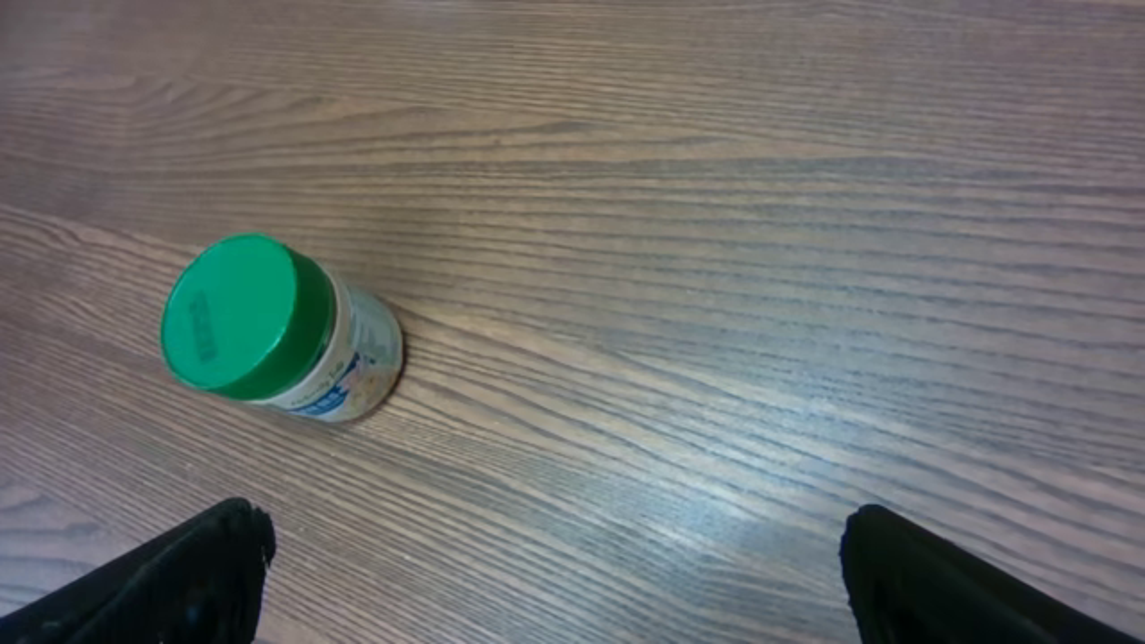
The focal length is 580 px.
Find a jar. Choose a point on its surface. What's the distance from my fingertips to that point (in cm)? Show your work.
Where the fingertips would meet: at (566, 532), depth: about 9.5 cm
Jar: at (279, 340), depth: about 21.7 cm
Ahead = object depth - fingertip depth = 21.7 - 9.5 = 12.2 cm
Right of the fingertips: about -10.8 cm
Down from the fingertips: about -2.7 cm
Total distance = sqrt(ahead^2 + right^2 + down^2) = sqrt(12.2^2 + (-10.8)^2 + (-2.7)^2) = 16.5 cm
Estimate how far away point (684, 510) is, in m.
0.24
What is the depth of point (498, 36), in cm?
35.6
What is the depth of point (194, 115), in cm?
41.0
